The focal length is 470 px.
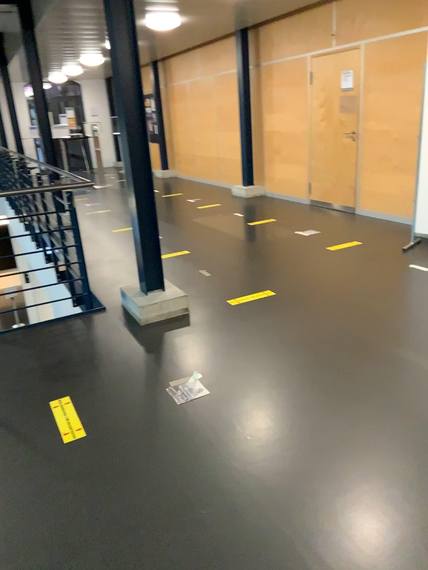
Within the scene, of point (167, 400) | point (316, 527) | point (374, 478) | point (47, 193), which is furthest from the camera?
point (47, 193)

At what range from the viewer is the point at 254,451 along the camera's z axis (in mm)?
2047

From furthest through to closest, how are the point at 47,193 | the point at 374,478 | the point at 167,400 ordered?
1. the point at 47,193
2. the point at 167,400
3. the point at 374,478

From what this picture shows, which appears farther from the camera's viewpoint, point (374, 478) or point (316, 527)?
point (374, 478)

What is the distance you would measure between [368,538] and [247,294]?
2326mm

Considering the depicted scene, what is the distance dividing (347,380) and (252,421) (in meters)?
0.61

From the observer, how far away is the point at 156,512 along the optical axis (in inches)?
69.5

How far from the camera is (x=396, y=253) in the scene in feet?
14.9

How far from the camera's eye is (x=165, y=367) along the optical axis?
2809mm

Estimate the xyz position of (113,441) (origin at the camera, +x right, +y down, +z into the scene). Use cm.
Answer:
(-46, 75, 218)

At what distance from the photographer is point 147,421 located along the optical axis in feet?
7.59

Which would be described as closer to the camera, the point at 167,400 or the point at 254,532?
the point at 254,532

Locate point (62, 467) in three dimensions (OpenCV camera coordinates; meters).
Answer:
(-0.65, 0.81, 2.03)

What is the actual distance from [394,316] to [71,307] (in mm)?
2376

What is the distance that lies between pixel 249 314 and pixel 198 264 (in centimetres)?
129

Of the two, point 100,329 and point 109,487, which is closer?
point 109,487

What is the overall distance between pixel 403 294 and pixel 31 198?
284cm

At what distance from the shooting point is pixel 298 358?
279cm

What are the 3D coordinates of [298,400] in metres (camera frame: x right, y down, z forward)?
(0.43, 0.61, 2.38)

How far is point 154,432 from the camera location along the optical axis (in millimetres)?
2227

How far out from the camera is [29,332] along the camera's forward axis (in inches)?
134

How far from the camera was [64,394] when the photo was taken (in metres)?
2.58

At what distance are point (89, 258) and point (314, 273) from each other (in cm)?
235
